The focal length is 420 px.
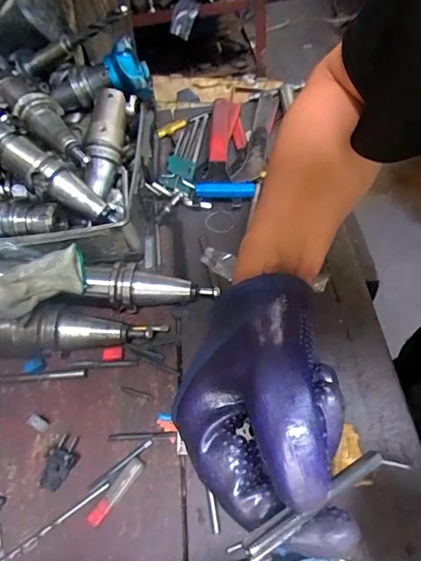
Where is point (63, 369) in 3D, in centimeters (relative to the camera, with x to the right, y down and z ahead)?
(-17.2, 10.5, 51.4)

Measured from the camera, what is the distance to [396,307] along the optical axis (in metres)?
1.42

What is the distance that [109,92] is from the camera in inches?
23.29

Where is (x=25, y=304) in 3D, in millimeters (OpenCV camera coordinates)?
(-195, 25, 466)

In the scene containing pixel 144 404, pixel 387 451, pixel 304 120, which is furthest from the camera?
pixel 144 404

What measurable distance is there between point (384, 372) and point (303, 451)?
32.4cm

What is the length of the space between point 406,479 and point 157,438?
0.815ft

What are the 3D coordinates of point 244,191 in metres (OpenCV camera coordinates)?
(0.050, -0.130, 0.607)

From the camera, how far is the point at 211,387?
20.5 centimetres

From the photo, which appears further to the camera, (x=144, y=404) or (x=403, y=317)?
(x=403, y=317)

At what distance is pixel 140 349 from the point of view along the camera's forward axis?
499mm

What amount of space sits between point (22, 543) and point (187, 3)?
1.40m

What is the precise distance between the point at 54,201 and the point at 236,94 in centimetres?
115.6

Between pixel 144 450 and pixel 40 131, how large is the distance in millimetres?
404

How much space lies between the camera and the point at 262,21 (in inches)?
53.10

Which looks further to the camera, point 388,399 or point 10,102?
point 10,102

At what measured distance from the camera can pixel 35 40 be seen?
708 millimetres

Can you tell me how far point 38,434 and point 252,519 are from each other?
353mm

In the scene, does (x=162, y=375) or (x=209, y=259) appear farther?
(x=209, y=259)

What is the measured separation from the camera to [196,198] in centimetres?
61.1

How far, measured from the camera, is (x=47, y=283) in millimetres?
471

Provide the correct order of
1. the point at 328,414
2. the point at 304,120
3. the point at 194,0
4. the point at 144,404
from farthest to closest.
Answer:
the point at 194,0
the point at 144,404
the point at 304,120
the point at 328,414

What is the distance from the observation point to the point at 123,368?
496mm
